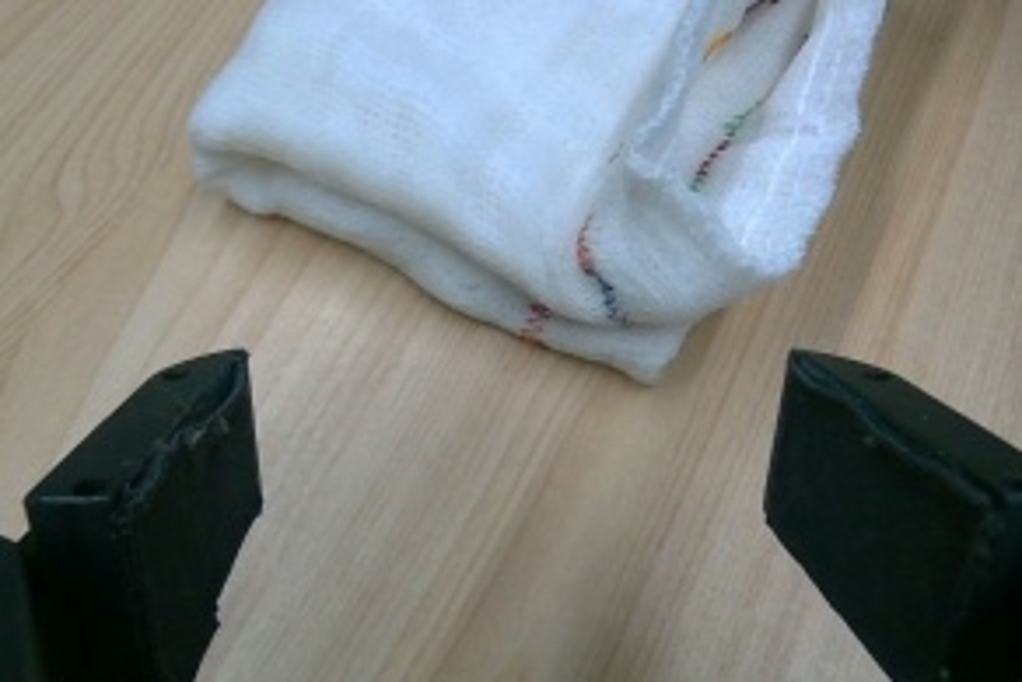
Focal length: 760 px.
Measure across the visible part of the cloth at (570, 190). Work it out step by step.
Physical size ≈ 13.4 cm
Opposite edges: (218, 190), (831, 190)
Size in the image = 831 - 218 = 613 px
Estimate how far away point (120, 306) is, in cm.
17.6
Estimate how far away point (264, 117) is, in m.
0.162
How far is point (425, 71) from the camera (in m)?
0.158
